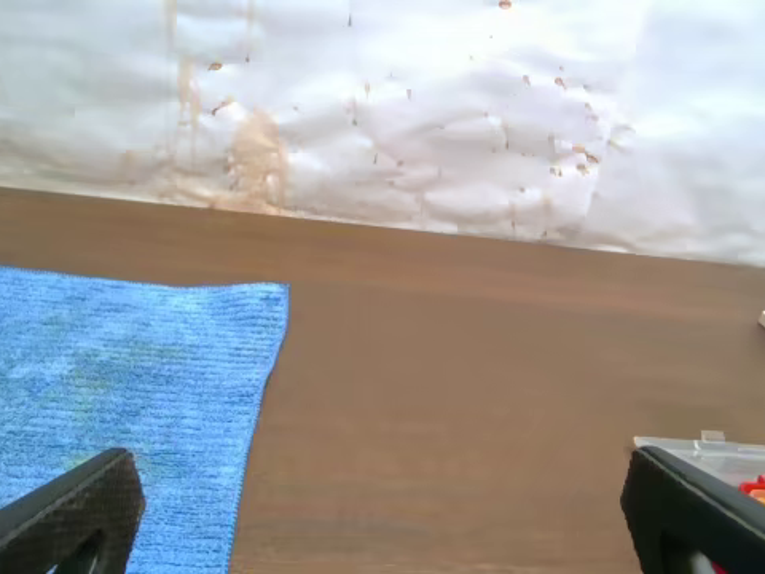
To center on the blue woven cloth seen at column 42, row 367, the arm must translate left.
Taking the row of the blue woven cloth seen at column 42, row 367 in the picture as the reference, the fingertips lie below it.
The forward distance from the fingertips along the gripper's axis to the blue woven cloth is 20.3 cm.
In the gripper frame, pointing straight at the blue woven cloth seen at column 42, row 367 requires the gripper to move down.
